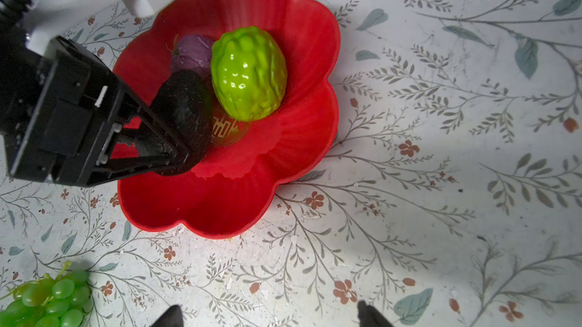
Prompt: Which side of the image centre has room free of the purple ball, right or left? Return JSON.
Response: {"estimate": "right"}

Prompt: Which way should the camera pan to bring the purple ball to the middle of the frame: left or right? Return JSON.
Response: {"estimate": "left"}

